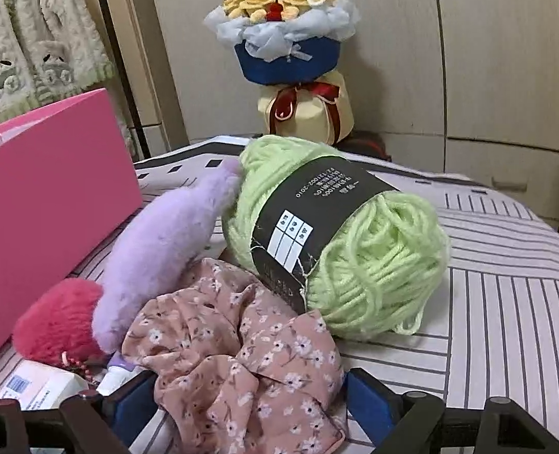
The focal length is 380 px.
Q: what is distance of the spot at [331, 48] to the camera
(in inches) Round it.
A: About 25 in.
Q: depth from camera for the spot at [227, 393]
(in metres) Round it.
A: About 0.12 m.
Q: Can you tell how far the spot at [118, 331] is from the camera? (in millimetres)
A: About 151 mm.
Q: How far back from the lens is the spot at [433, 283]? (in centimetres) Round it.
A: About 15 cm.
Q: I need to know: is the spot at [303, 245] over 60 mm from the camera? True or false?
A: True.
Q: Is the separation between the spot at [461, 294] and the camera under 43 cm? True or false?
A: True.
